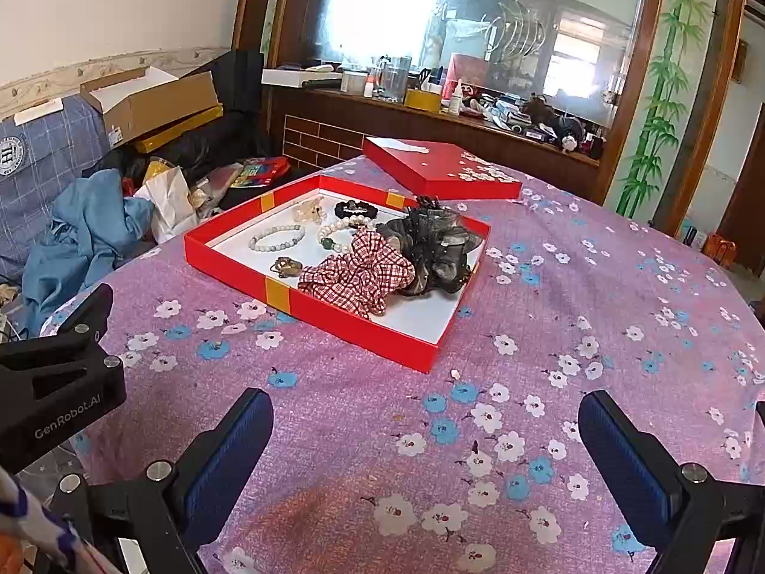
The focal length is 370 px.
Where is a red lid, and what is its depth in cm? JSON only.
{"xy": [439, 168], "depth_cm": 63.6}
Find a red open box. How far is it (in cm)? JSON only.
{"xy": [336, 315], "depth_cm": 27.8}
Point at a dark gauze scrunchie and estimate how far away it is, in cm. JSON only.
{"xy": [433, 249], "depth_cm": 34.7}
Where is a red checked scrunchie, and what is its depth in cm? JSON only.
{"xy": [360, 279], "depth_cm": 30.4}
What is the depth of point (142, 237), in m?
0.704
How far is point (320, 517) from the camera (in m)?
0.161
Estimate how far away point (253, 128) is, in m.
1.192
